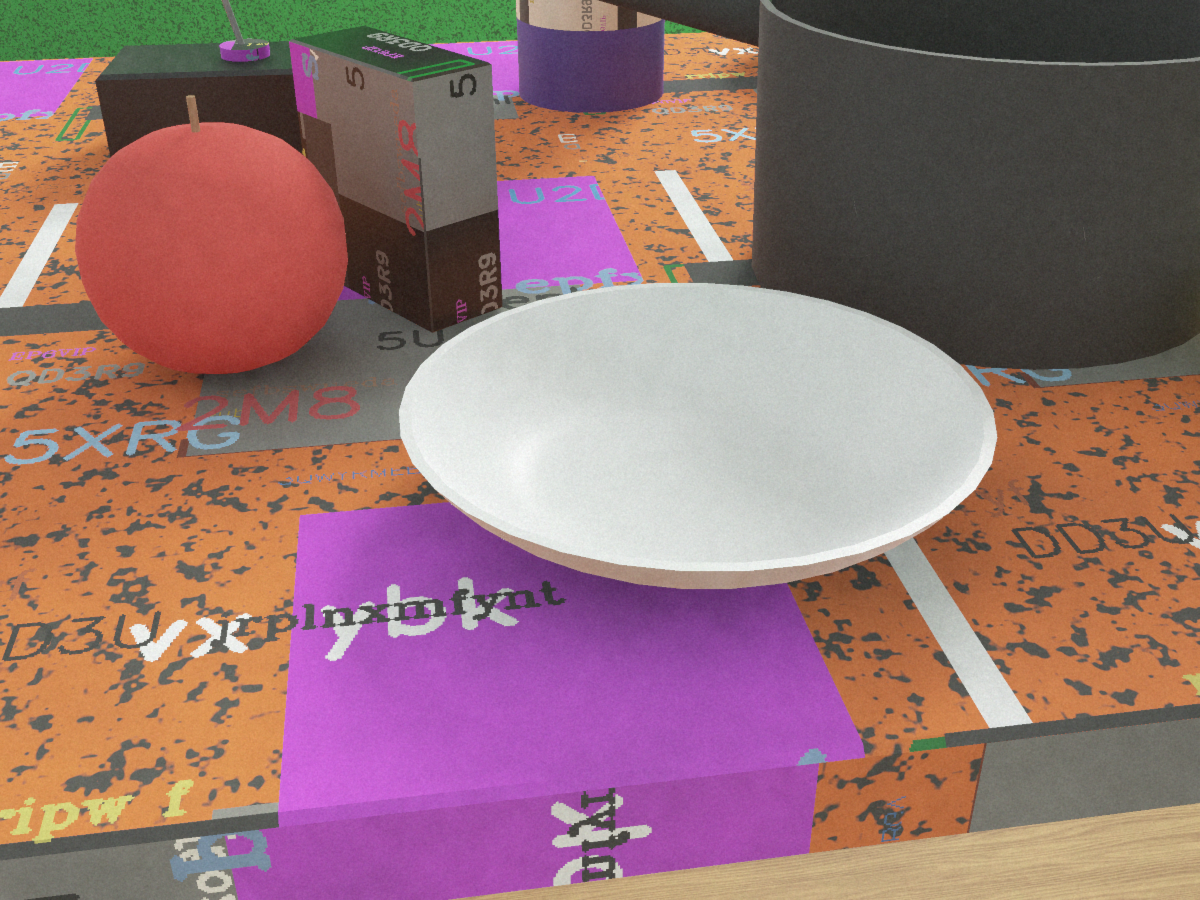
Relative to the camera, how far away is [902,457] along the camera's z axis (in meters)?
0.340

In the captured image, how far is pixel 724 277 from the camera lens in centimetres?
47.1

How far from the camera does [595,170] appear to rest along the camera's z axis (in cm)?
57.5

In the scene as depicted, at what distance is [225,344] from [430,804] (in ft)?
0.576

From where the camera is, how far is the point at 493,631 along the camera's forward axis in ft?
0.970

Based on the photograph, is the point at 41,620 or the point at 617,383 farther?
the point at 617,383

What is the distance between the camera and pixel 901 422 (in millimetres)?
351

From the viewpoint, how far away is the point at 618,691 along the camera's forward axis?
0.912ft

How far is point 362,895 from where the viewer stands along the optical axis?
0.855 ft

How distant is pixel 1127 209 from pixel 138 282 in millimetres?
286

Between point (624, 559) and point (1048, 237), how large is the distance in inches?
7.49

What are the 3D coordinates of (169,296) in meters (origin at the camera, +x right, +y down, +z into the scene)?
(-0.121, -0.043, 0.363)

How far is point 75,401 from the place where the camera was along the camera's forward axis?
39.1 centimetres

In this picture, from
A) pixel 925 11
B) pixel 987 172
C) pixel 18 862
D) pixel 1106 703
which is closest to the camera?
pixel 18 862

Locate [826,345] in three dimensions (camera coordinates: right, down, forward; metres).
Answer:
(0.066, -0.031, 0.380)

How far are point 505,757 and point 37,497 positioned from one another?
163 mm

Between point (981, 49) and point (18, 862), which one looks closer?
point (18, 862)
